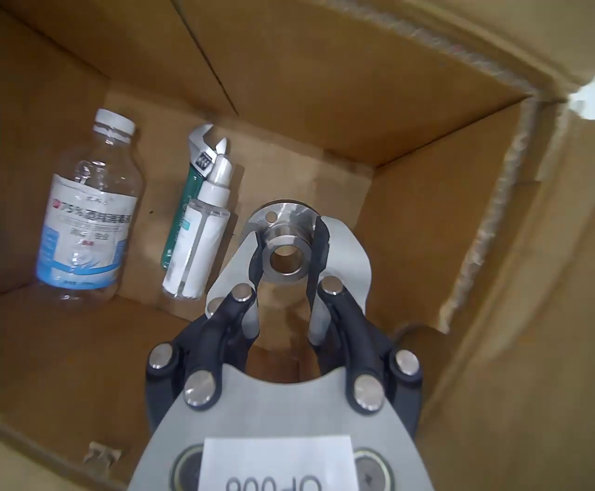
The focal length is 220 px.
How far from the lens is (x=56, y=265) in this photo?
0.174 meters

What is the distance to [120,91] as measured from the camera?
208 millimetres

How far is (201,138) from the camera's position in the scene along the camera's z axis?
0.210 metres

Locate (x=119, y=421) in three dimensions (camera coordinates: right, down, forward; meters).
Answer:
(-0.107, 0.117, 0.127)

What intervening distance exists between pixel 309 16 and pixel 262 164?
152 millimetres

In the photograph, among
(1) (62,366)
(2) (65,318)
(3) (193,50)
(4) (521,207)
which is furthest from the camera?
(2) (65,318)

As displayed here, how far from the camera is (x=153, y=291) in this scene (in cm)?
23.7

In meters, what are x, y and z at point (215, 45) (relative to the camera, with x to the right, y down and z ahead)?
(-0.038, -0.095, 0.107)

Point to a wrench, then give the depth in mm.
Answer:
[201,140], 210 mm

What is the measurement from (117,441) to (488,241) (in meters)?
0.213

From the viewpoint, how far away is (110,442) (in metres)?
0.115

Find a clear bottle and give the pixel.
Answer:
(88, 205)

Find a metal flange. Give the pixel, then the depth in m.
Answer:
[280,216], 0.135 m

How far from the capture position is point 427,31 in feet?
0.201

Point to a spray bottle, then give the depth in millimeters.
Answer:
(200, 233), 195 millimeters

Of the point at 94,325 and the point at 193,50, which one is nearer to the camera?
the point at 193,50

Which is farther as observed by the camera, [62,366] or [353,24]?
[62,366]

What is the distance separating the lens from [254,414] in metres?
0.052

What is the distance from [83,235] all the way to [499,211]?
0.874ft

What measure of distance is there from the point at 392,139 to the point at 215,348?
0.148 m

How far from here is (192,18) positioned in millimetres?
92
